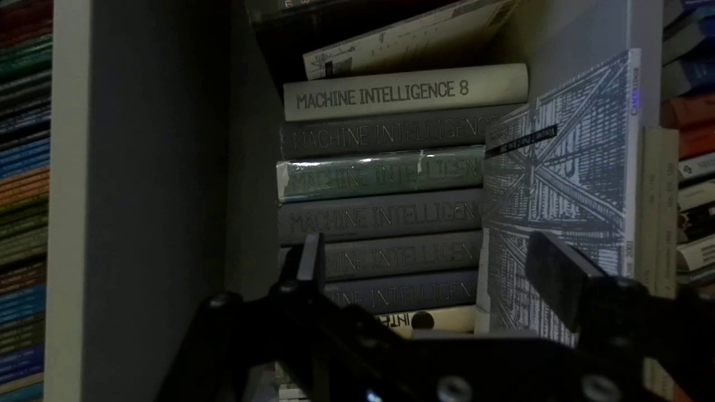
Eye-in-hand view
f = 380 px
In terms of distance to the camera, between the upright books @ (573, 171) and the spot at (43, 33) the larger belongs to the spot at (43, 33).
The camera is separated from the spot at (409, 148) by 15.3 inches.
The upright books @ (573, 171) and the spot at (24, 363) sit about 18.9 inches from each other.
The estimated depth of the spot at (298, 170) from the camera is 15.1 inches.
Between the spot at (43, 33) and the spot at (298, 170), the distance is 10.9 inches.
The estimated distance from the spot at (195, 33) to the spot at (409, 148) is 10.4 inches.
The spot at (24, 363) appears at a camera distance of 13.9 inches.
